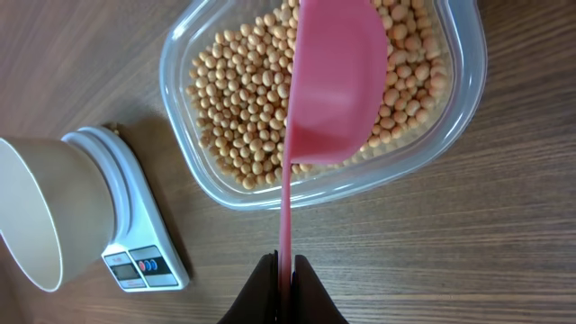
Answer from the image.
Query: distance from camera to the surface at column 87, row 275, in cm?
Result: 51 cm
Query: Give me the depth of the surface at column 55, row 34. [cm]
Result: 37 cm
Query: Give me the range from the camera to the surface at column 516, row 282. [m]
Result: 0.17 m
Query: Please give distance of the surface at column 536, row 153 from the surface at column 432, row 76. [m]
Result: 0.07 m
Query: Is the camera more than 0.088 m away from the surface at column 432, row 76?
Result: yes
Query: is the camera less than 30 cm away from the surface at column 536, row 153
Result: yes
